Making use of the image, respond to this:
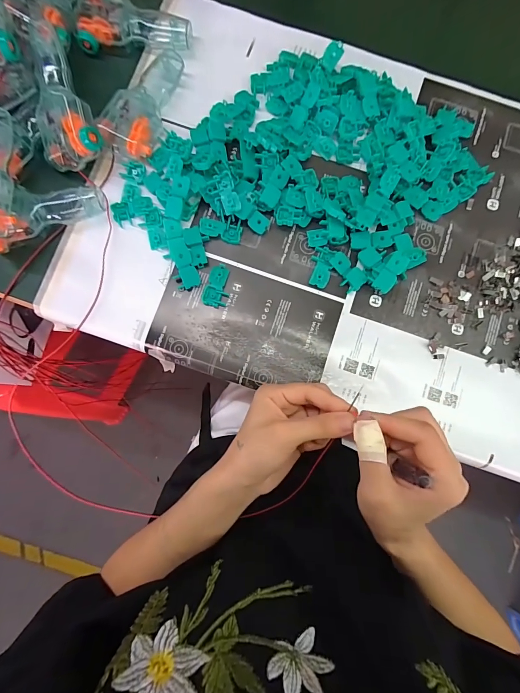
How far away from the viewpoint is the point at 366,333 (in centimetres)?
34.1

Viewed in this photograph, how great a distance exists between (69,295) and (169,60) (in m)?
0.273

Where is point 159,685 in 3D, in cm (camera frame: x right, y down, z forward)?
(-5.1, 17.2, 16.6)

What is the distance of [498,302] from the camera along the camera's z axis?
0.346m

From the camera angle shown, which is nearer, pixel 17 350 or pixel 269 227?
pixel 269 227

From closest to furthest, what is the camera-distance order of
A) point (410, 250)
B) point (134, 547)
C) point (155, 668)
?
point (155, 668), point (134, 547), point (410, 250)

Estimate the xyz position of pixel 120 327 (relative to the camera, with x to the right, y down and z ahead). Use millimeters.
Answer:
(-154, -20, 361)

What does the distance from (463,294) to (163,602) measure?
0.381 metres

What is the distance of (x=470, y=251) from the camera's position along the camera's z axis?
0.353 m

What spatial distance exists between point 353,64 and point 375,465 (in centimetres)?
41.5

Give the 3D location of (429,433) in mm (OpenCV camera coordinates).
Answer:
(114, 59, 221)

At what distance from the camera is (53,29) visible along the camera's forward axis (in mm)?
312

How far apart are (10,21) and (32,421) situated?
1.032m

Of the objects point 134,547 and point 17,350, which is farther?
point 17,350

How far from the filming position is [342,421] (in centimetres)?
24.3

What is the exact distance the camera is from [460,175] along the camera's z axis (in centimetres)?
35.7

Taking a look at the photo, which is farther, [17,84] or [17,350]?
[17,350]

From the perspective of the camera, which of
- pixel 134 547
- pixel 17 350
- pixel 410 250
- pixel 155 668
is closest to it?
pixel 155 668

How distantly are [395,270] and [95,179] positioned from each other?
0.331 meters

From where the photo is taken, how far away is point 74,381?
61.8 cm

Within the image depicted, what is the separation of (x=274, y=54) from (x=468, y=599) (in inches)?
23.27

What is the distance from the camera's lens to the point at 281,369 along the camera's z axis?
13.18 inches

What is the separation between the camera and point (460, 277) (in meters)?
0.350
